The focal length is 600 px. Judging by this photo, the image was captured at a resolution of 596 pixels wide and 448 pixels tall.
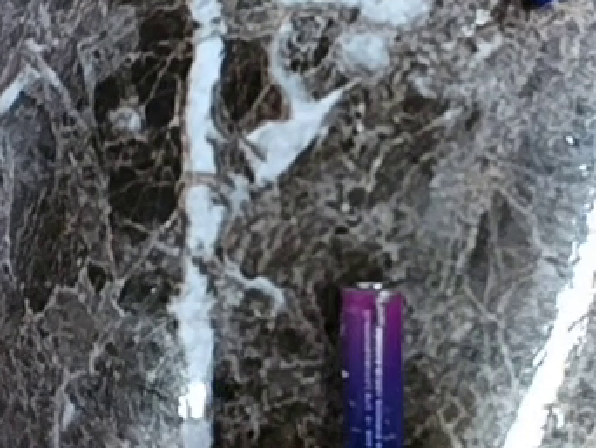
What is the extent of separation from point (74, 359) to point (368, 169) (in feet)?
0.216

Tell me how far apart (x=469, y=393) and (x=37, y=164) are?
90mm

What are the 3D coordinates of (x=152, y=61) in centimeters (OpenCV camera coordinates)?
(-2.7, -2.9, 10.4)

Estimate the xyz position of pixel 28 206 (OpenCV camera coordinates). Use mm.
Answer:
(-52, -2, 107)

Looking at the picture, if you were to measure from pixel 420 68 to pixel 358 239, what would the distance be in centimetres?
3.2

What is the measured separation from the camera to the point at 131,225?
10.6 centimetres

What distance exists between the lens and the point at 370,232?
102 mm

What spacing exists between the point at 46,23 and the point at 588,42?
0.339 feet

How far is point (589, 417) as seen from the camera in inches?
3.97

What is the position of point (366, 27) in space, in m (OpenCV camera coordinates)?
(0.012, -0.034, 0.100)

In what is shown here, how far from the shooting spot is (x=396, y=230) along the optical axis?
0.334ft

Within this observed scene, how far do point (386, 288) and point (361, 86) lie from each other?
0.116 feet

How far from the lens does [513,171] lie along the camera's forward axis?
10.0 cm

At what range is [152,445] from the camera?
0.108 meters

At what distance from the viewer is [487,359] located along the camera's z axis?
0.102 m

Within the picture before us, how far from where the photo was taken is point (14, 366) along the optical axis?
0.109m

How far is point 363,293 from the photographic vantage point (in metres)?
0.094
